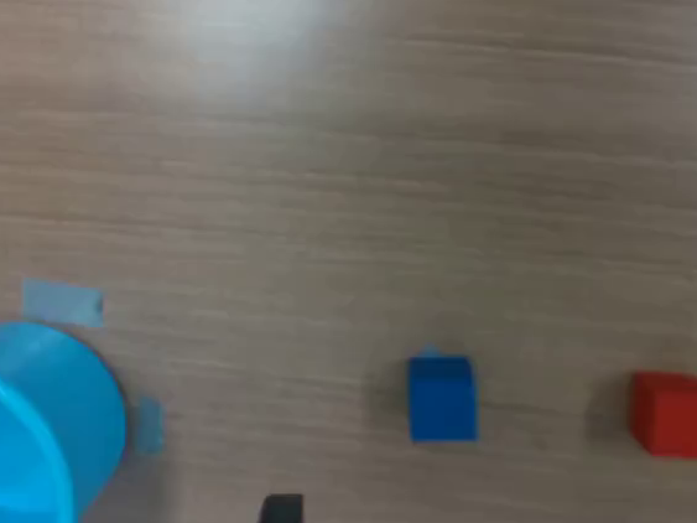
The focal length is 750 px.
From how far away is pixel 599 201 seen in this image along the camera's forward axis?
298 millimetres

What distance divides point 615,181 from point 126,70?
197mm

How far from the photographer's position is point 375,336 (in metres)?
0.313

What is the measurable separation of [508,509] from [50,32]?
0.880ft

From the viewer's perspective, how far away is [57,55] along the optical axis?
0.301m

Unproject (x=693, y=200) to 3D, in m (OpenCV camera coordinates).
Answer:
(0.135, -0.024, 0.295)

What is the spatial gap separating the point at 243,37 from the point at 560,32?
4.80 inches

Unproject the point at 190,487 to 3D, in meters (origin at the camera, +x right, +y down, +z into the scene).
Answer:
(-0.068, 0.097, 0.329)

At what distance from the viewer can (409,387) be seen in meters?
0.291

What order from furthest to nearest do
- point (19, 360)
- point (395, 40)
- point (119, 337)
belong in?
point (119, 337)
point (395, 40)
point (19, 360)

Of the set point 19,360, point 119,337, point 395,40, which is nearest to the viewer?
point 19,360

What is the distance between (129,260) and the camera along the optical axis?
0.314m

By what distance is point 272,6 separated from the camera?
293 mm

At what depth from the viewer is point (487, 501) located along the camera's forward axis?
0.322 meters

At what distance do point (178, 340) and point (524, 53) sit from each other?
0.592 feet

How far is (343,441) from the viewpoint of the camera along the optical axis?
321 mm

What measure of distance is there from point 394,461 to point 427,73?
0.160m

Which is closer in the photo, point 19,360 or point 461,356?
point 19,360

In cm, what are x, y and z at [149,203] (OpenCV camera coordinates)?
(-8.1, -2.3, 30.9)

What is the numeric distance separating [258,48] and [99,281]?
0.378 feet

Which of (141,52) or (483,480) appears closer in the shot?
(141,52)

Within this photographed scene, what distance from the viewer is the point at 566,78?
0.953 ft

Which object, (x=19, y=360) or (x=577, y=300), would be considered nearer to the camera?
(x=19, y=360)
